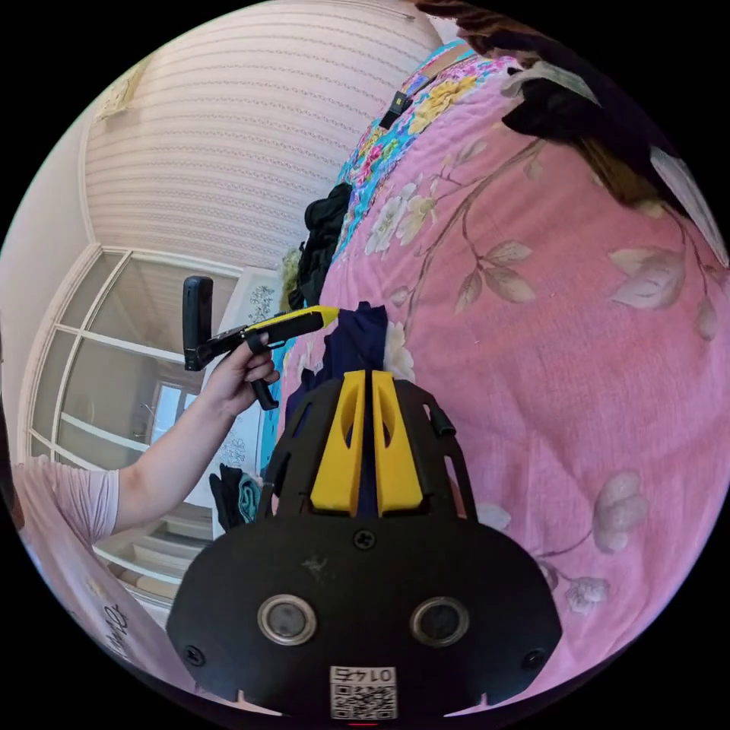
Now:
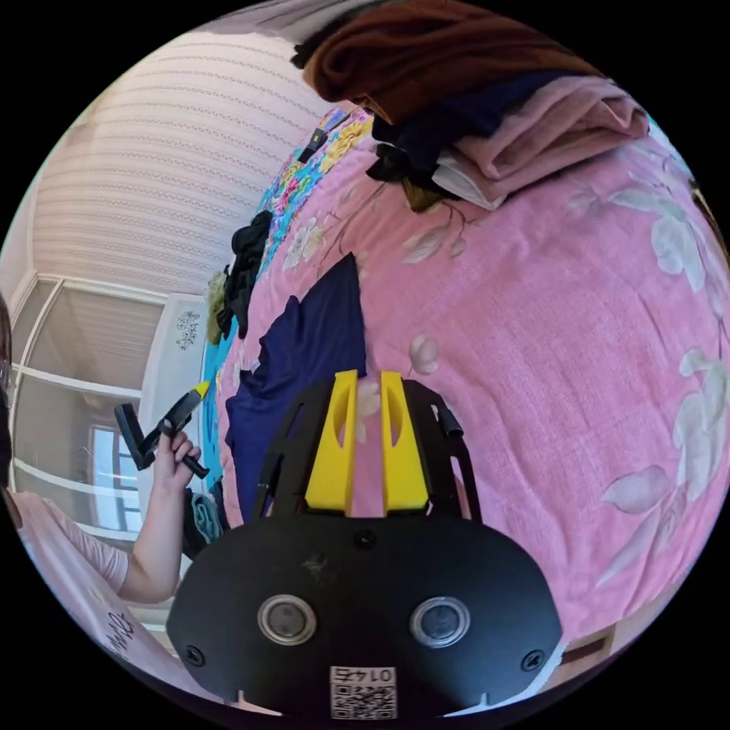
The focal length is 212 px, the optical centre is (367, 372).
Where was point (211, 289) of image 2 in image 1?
[284, 266]
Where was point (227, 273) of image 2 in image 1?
[302, 250]
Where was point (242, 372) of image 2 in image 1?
[305, 370]
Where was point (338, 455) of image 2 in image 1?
moved
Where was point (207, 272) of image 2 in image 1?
[285, 248]
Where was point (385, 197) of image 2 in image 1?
[547, 158]
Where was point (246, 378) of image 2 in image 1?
[311, 381]
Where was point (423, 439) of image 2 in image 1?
on the gripper
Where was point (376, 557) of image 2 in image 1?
on the gripper
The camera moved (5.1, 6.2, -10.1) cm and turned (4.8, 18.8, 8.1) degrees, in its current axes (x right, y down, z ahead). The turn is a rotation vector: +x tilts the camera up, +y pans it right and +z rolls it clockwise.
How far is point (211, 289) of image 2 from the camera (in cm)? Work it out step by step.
Match in image 1: (284, 266)
Lens distortion: too large to triangulate
Depth by eye ≈ 98.8 cm
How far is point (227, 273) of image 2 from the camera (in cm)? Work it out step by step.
Match in image 1: (302, 250)
Lens distortion: too large to triangulate
Depth by eye ≈ 98.6 cm
